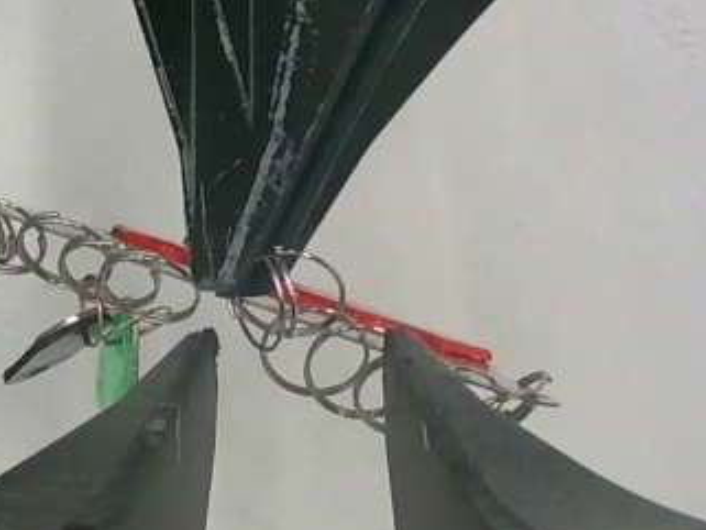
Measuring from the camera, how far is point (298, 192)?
161mm

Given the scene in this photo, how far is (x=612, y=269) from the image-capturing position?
0.52 meters

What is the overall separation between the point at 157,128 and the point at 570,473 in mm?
371

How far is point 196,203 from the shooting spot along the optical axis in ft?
0.55

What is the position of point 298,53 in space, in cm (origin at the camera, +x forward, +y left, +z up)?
(13.8, 0.9, 3.4)

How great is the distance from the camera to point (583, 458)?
462mm

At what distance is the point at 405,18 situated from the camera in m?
0.14

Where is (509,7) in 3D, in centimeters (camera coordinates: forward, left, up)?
(56.2, -10.1, 16.8)

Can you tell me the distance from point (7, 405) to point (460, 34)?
0.28m

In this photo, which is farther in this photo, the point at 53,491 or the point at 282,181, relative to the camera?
the point at 282,181

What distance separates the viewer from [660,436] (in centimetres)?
48.9

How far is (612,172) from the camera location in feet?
1.79

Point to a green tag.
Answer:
(119,361)

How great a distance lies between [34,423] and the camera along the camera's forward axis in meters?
0.36

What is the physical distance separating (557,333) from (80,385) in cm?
26.0

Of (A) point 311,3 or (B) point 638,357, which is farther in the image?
(B) point 638,357

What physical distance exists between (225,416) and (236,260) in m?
0.24

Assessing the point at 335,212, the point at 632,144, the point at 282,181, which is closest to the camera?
the point at 282,181
